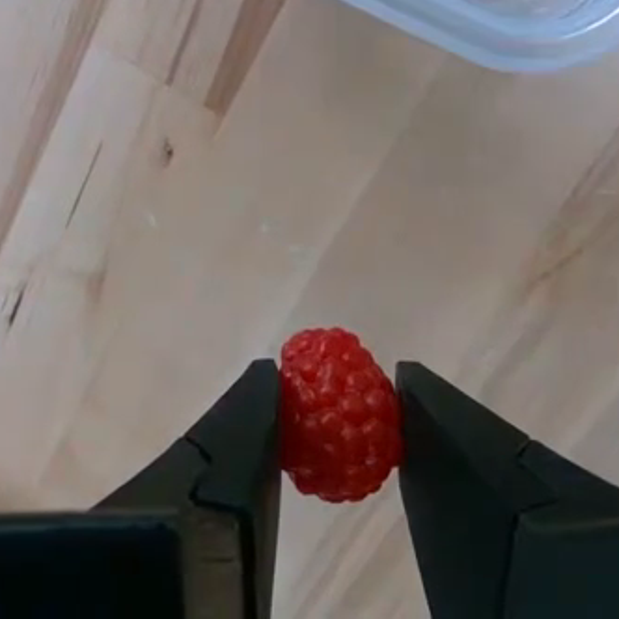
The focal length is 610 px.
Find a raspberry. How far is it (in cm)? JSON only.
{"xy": [340, 407], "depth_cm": 9.3}
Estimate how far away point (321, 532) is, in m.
0.187
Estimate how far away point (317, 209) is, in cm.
16.8
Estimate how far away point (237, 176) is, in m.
0.169
